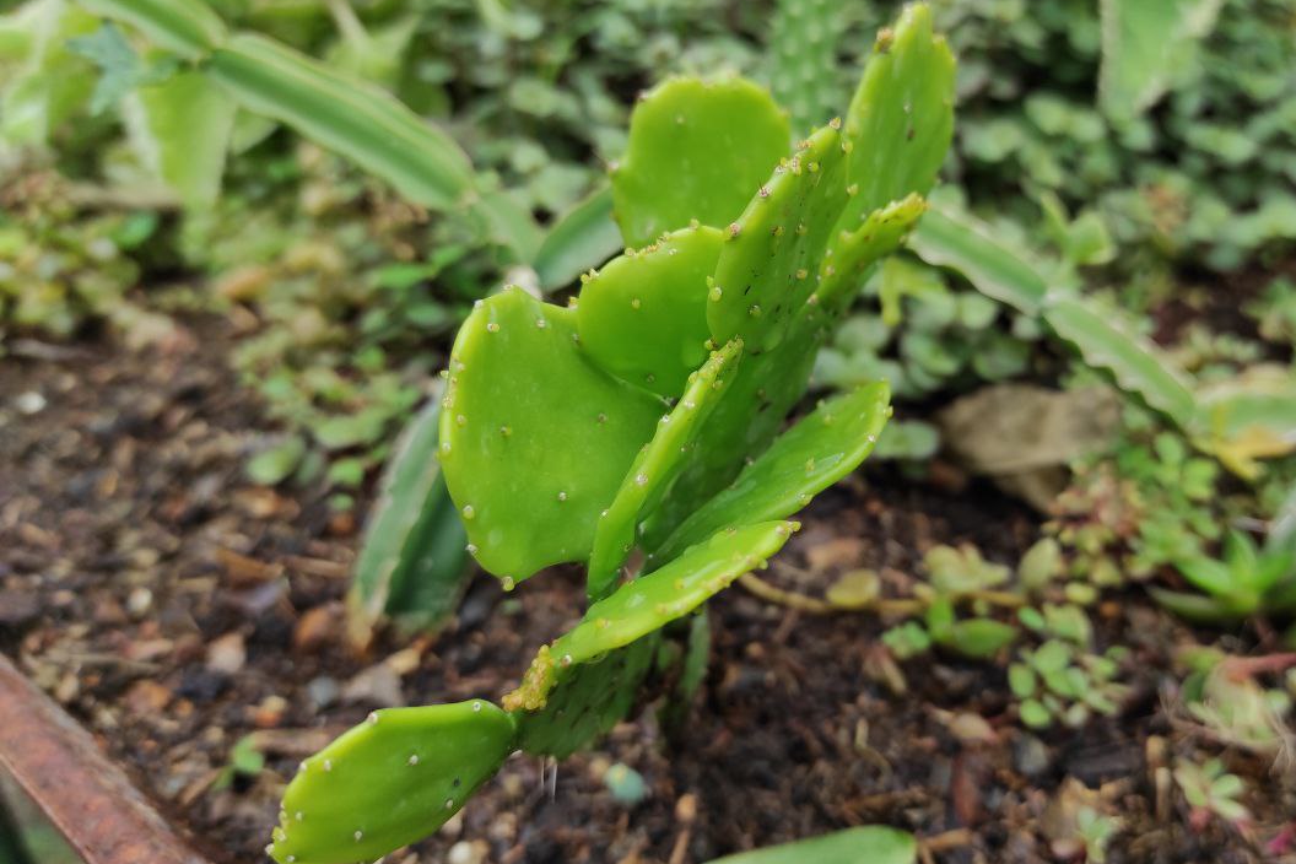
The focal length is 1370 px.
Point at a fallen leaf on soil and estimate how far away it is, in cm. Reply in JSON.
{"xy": [1027, 427], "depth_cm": 38.6}
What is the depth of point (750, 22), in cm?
48.4
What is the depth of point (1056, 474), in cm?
38.3
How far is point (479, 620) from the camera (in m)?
0.35
